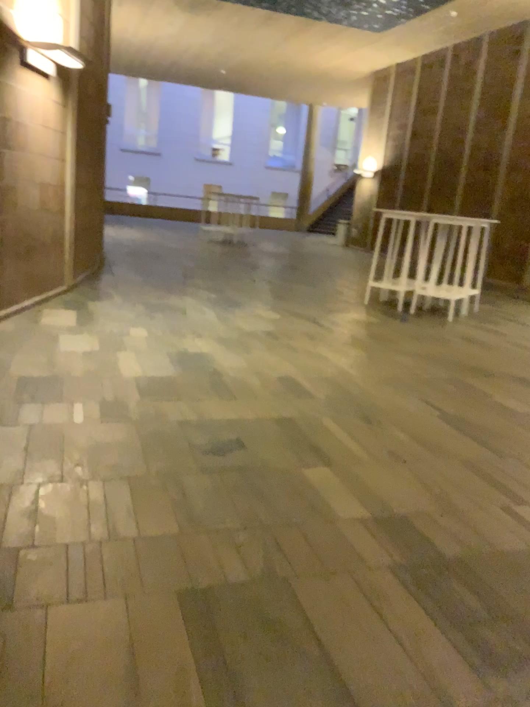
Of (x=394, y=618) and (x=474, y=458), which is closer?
(x=394, y=618)

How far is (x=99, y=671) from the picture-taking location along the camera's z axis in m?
1.50

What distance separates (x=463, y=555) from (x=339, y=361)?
99.2 inches

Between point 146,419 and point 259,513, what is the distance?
3.37ft

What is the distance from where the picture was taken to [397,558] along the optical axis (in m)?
2.12

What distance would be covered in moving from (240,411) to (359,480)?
92 cm

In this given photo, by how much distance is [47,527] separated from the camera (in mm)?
2078

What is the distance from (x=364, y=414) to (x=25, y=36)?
4.06m

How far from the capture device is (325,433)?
10.5ft

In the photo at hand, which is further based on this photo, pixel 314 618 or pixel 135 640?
pixel 314 618

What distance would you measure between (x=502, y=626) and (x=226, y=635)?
0.85 metres

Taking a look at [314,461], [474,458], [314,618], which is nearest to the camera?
[314,618]

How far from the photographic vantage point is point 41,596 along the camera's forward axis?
1.73 m

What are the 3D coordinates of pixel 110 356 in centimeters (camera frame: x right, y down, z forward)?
(-106, 7, 409)

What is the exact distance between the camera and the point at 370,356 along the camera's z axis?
488 centimetres

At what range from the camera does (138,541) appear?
2053 mm

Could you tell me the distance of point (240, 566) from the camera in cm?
198

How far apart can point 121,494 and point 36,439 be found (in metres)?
0.66

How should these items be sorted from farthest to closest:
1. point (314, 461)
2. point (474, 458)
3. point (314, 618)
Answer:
1. point (474, 458)
2. point (314, 461)
3. point (314, 618)

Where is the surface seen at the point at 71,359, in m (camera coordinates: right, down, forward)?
(-1.28, 0.09, 3.95)

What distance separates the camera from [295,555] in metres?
2.07

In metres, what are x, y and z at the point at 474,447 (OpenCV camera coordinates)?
(1.15, 0.55, 3.22)
